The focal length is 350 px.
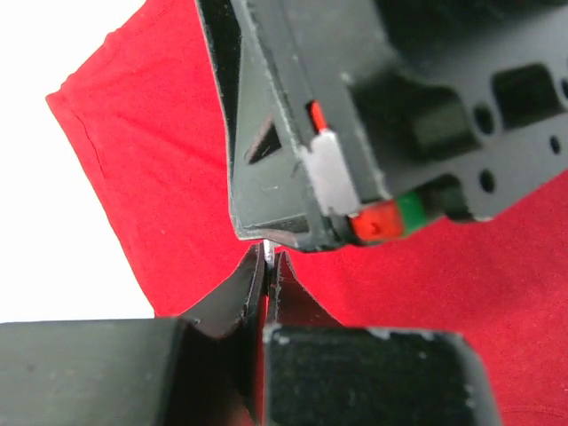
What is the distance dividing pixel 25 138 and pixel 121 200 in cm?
20.9

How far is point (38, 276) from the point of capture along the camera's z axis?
0.46 m

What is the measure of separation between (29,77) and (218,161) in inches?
13.75

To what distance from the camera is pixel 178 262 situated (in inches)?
14.95

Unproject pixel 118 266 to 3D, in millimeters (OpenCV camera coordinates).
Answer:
(-194, 59, 412)

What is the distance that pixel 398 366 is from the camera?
0.100 feet

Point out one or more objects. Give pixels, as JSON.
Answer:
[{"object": "brooch", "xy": [264, 251]}]

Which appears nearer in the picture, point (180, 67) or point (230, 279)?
point (230, 279)

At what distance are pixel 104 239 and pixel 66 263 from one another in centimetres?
7.3

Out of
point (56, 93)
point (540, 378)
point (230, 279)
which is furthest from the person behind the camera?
point (56, 93)

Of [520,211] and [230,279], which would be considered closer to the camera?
[230,279]

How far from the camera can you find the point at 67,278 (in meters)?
0.44

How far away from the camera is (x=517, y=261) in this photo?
0.866 ft

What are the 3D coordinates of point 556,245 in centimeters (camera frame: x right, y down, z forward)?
(20.3, 2.1, 25.5)

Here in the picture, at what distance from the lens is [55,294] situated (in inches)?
17.72

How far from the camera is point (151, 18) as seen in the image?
41.0 cm

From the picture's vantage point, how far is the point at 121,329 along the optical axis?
0.108 feet
